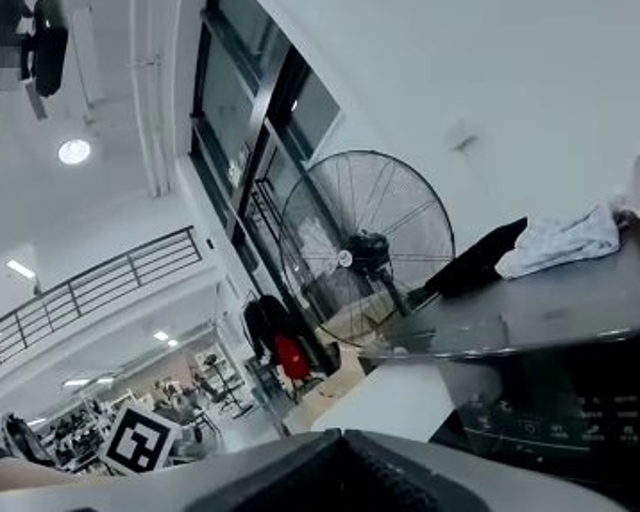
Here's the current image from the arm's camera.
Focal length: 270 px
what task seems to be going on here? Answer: It's not clear, but the gripper may be about to handle the cloth on the dark surface.
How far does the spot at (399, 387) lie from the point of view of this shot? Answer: approx. 0.3 meters
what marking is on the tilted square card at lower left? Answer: a black and white fiducial-style pattern
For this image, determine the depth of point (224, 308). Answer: approx. 5.0 meters
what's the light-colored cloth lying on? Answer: a dark, shiny surface
